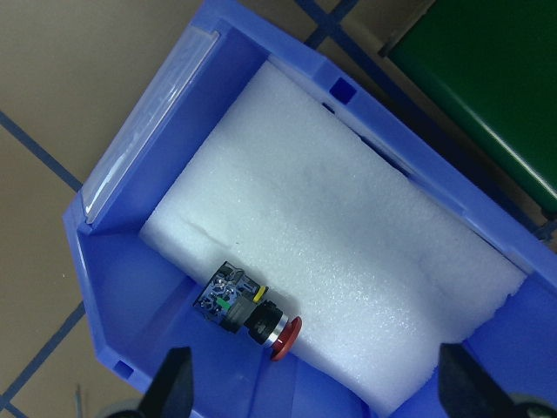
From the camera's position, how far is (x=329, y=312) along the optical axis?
32.2 cm

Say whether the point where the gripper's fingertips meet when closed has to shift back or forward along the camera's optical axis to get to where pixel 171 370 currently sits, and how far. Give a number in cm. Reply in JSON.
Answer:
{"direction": "back", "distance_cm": 3.3}

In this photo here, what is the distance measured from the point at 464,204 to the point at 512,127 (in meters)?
0.09

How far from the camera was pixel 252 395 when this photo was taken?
0.27 metres

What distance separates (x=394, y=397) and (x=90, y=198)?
0.937 ft

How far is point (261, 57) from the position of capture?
283 millimetres

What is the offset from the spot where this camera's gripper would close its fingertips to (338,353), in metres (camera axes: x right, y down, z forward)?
(0.035, 0.059, 0.169)

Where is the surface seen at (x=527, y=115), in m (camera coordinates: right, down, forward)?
(0.148, -0.057, 0.241)

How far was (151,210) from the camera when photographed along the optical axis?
319 mm

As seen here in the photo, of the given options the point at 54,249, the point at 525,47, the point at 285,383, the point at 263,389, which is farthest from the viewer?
the point at 54,249

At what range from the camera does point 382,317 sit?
31.8 centimetres

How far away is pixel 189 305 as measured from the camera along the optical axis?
30.6cm

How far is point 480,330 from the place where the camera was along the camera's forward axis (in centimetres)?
31.4

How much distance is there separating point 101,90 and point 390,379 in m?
0.34

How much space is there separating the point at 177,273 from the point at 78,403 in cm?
20.3

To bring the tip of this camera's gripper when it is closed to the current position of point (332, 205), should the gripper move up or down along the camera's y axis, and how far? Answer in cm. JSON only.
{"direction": "up", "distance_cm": 6.2}

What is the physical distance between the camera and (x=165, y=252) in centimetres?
32.7

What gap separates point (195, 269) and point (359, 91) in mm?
205

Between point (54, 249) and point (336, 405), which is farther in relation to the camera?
point (54, 249)

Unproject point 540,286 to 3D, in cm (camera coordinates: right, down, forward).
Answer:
(18.8, 5.5, 29.1)

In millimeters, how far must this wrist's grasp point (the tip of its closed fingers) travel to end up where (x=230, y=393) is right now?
125

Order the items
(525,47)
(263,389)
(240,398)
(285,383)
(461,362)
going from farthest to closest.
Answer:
(285,383) > (263,389) > (240,398) > (525,47) > (461,362)

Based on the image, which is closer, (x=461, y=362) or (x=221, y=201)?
(x=461, y=362)

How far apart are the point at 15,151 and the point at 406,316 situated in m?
0.36

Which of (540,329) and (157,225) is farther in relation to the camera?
(157,225)

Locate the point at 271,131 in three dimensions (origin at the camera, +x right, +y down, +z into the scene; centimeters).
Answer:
(-0.7, -5.8, 29.7)

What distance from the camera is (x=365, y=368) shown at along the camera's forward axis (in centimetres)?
33.0
